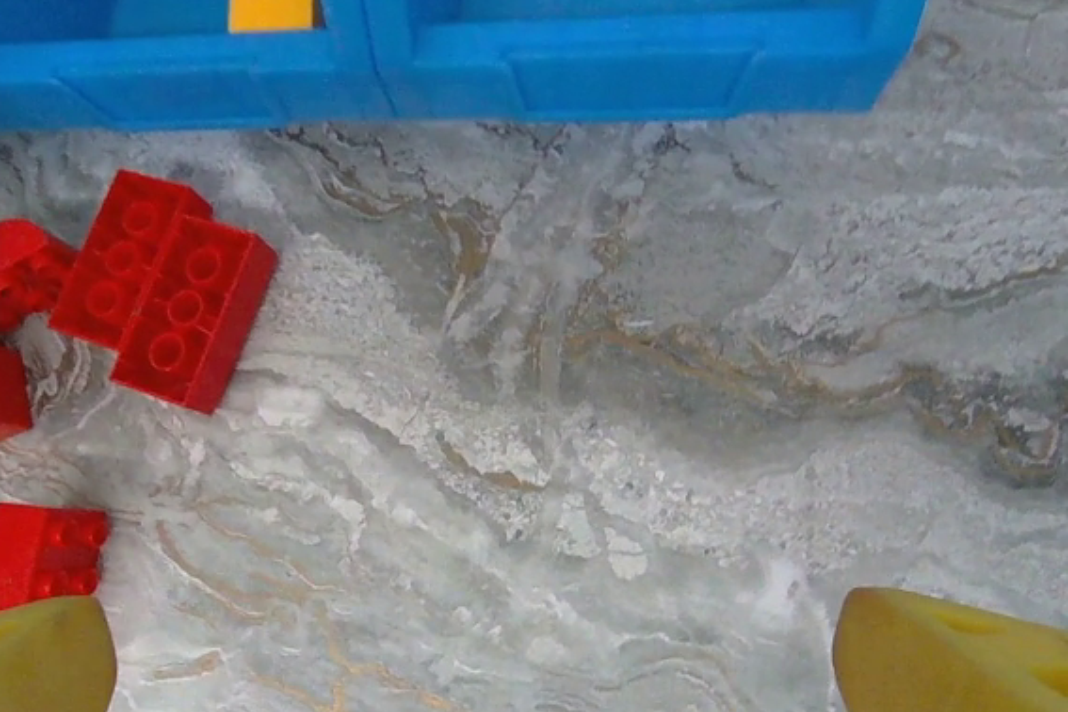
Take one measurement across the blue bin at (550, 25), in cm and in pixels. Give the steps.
Physical size: about 15.1 cm
Opposite edges: (366, 9), (922, 9)
Size in pixels = 922 - 366 = 556 px
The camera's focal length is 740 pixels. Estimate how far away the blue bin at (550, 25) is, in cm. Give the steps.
Distance = focal length * physical size / size in pixels = 740 * 15.1 / 556 = 20.1 cm
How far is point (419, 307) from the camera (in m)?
0.262
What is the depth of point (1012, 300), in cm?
23.1
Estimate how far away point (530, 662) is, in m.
0.227
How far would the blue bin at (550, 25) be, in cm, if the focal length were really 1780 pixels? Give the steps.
Distance = focal length * physical size / size in pixels = 1780 * 15.1 / 556 = 48.3 cm
